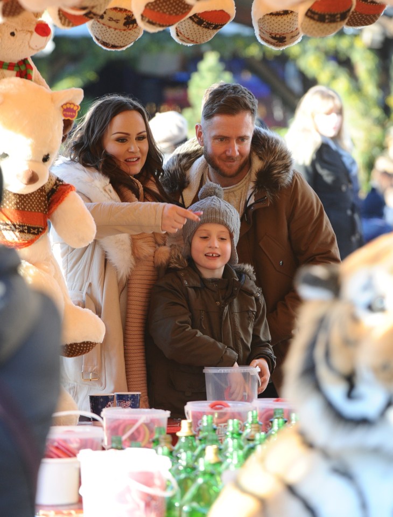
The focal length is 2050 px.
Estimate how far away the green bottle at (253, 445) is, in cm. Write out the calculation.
Opposite edges: (265, 433), (244, 455)
Real size: about 7.2 cm
Size in pixels = sqrt((265 - 244)^2 + (455 - 433)^2) = 30 px
Depth = focal length * real size / size in pixels = 2050 * 7.2 / 30 = 492.0 cm
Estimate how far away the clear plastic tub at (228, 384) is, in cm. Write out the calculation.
Opposite edges: (205, 383), (259, 383)
Real size: about 14.4 cm
Size in pixels = 259 - 205 = 54 px
Depth = focal length * real size / size in pixels = 2050 * 14.4 / 54 = 546.7 cm
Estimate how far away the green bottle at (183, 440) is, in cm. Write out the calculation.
Opposite edges: (185, 419), (177, 460)
Real size: about 9.6 cm
Size in pixels = sqrt((185 - 177)^2 + (460 - 419)^2) = 42 px
Depth = focal length * real size / size in pixels = 2050 * 9.6 / 42 = 468.6 cm
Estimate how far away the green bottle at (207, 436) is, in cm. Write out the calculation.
Opposite edges: (204, 415), (195, 463)
Real size: about 11.3 cm
Size in pixels = sqrt((204 - 195)^2 + (463 - 415)^2) = 49 px
Depth = focal length * real size / size in pixels = 2050 * 11.3 / 49 = 472.8 cm
